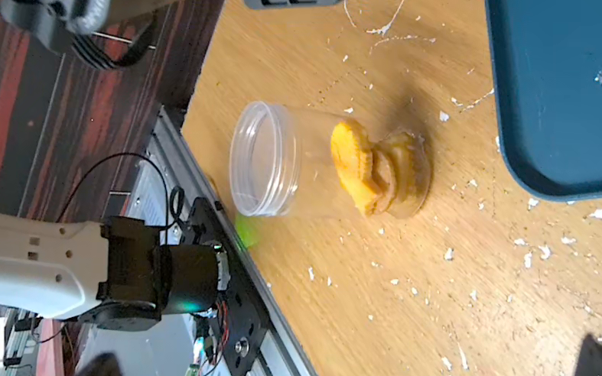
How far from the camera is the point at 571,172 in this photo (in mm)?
274

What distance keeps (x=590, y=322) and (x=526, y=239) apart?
0.05 m

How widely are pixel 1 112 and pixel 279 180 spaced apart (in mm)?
559

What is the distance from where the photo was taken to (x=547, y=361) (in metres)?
0.29

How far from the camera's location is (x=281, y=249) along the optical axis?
0.50m

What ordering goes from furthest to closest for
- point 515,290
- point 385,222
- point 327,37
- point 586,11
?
point 327,37, point 385,222, point 515,290, point 586,11

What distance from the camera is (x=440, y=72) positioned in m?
0.35

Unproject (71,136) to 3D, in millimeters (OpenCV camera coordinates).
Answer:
(-324, -74, 762)

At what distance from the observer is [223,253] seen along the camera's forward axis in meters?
0.57

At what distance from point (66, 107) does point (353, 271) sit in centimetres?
51.1

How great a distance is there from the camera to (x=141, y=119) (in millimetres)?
797

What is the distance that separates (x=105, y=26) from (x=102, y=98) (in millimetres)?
632

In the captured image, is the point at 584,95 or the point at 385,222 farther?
the point at 385,222

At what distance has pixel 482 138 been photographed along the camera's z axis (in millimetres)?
324

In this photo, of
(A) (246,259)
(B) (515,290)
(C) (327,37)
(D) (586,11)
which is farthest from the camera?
(A) (246,259)

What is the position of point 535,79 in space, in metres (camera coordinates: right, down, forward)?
(0.141, -0.061, 0.291)

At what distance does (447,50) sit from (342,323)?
214 mm

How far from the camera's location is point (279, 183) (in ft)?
0.98

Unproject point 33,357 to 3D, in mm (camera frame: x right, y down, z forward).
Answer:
(-626, 356, 1367)

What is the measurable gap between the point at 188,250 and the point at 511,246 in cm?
33.9

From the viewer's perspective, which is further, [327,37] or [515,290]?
[327,37]

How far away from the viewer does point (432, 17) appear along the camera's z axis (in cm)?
36.3

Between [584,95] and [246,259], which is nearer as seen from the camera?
[584,95]
